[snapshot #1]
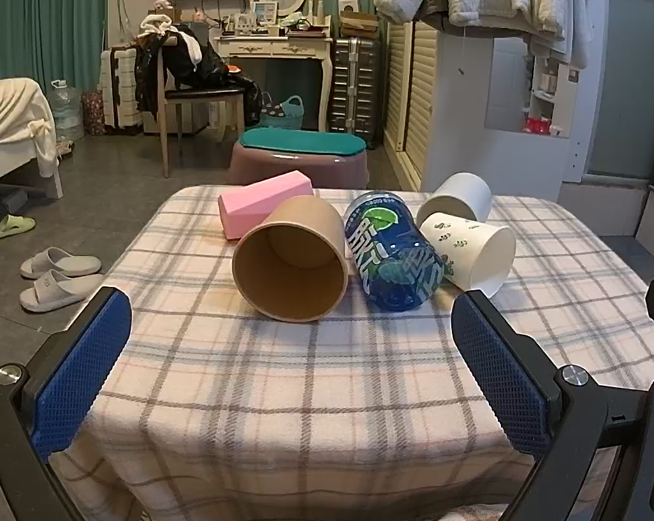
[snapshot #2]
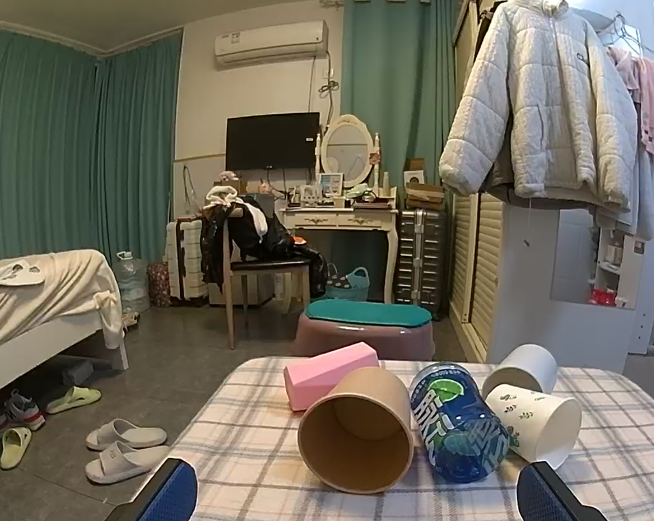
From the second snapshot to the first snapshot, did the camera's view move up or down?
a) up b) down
b
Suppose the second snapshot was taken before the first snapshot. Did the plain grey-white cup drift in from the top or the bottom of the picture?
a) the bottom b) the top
a
